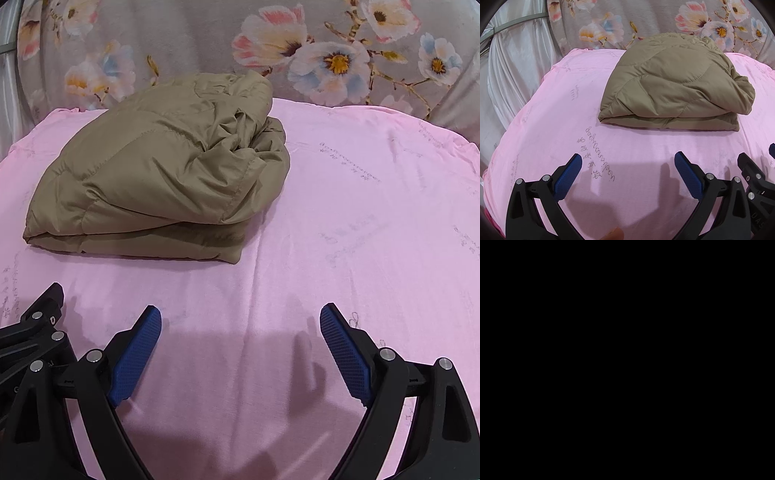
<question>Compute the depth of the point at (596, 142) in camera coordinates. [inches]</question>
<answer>6.7 inches</answer>
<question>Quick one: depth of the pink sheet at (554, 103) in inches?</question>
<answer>11.8 inches</answer>
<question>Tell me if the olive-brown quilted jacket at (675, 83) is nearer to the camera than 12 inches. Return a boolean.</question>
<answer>True</answer>
